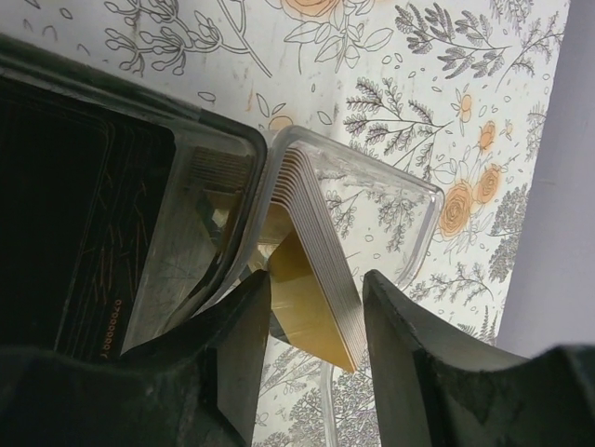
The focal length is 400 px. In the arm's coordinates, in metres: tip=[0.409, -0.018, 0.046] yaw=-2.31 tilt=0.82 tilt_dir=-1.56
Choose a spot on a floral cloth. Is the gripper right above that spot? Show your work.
Floral cloth: pixel (416, 78)
Where the gripper would land: (315, 277)
Offset right in the picture ≈ 0.103 m
Offset up in the picture ≈ 0.068 m
Picture right, in the arm's axes = (cos(yaw), sin(yaw)) = (cos(-2.31), sin(-2.31)) = (-0.674, -0.739)
Picture up, in the arm's axes = (-sin(yaw), cos(yaw)) = (0.739, -0.674)
Move = offset right * picture right + offset up * picture up = 0.103 * (-0.674, -0.739) + 0.068 * (0.739, -0.674) = (-0.019, -0.122) m
New position = tip + move = (0.409, -0.018) + (-0.019, -0.122) = (0.390, -0.140) m
Distance to move = sqrt((-0.019)^2 + (-0.122)^2) = 0.123 m
Lined up (within 0.02 m)? 0.123 >= 0.02, so no
